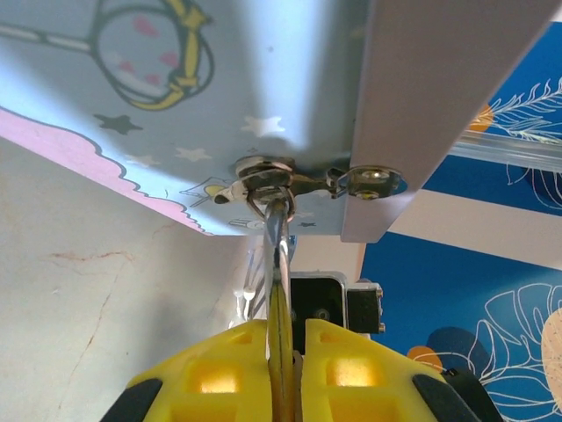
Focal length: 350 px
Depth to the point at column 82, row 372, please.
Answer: 0.132 metres, roughly.
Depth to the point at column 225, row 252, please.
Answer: 0.265 metres, roughly.
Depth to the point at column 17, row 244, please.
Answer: 0.095 metres, roughly.
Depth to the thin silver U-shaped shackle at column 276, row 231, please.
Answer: 0.079 metres, roughly.
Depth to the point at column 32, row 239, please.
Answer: 0.099 metres, roughly.
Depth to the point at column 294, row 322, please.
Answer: 0.184 metres, roughly.
